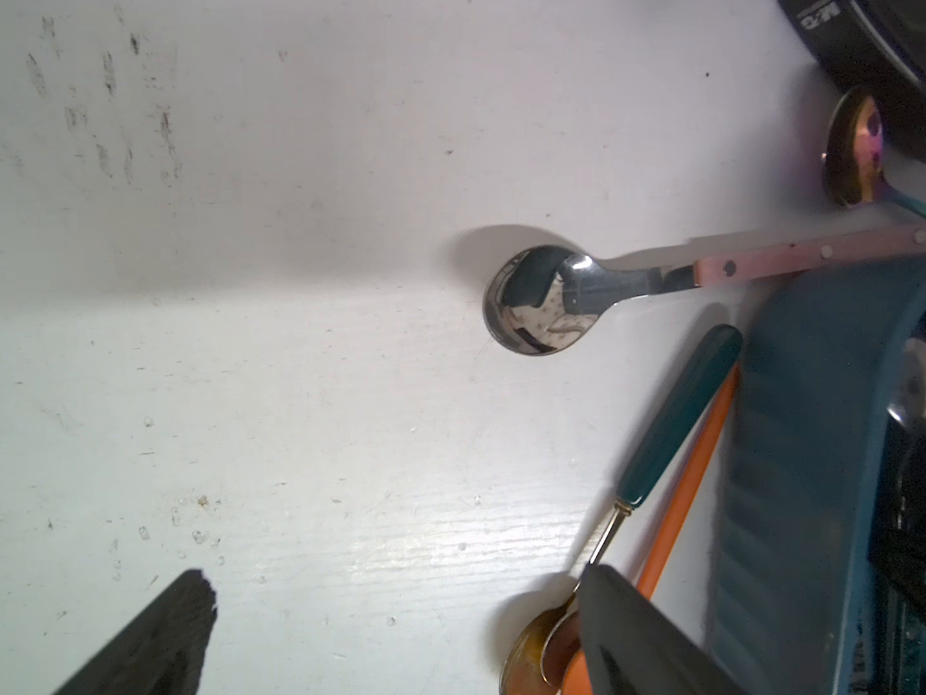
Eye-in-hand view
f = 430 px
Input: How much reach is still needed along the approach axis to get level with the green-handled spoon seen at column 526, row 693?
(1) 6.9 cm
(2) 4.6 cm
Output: 2
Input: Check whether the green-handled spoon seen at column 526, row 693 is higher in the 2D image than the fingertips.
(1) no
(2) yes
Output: 1
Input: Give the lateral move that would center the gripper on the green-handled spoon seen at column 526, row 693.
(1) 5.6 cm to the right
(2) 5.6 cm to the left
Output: 1
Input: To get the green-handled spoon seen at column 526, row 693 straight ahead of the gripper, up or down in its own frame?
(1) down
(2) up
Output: 1
